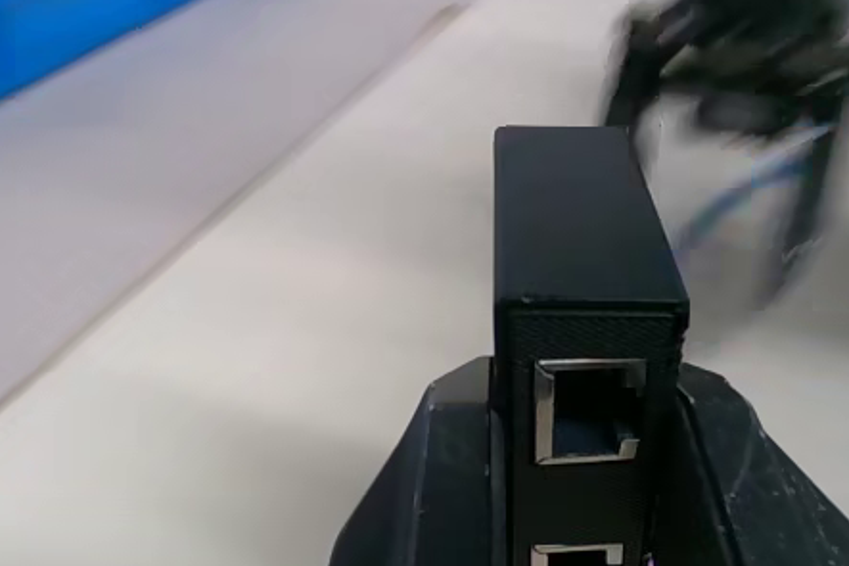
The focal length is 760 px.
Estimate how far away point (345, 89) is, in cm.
41.0
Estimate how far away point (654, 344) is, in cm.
7.6
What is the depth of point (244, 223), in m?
0.315
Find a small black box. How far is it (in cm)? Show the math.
Pixel: (589, 292)
Endpoints: (495, 384), (675, 384)
Span in pixels = 675 - 495 = 180 px
Real span ≈ 1.9 cm
Distance from the camera = focal length · real span / span in pixels = 760 · 1.9 / 180 = 8.0 cm
